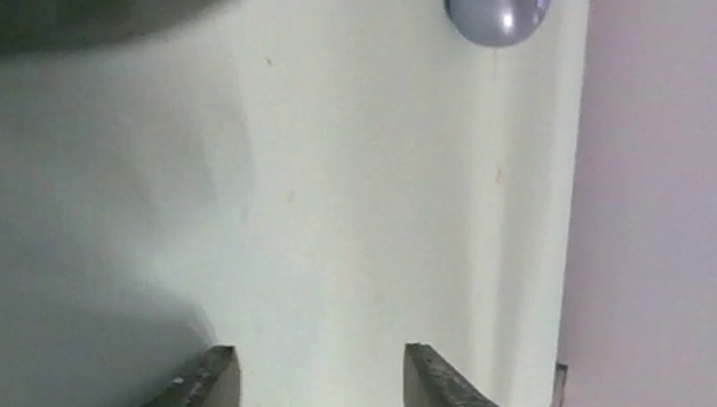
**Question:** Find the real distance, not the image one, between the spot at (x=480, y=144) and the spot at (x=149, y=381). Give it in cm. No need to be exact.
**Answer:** 21 centimetres.

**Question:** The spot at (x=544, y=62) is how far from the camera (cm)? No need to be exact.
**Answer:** 40 centimetres.

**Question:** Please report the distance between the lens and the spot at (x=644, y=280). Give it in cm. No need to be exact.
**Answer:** 65 centimetres.

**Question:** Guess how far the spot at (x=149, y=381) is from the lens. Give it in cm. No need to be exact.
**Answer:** 12 centimetres.

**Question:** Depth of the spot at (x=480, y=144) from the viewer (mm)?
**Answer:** 304 millimetres.

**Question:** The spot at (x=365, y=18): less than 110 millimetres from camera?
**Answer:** No.

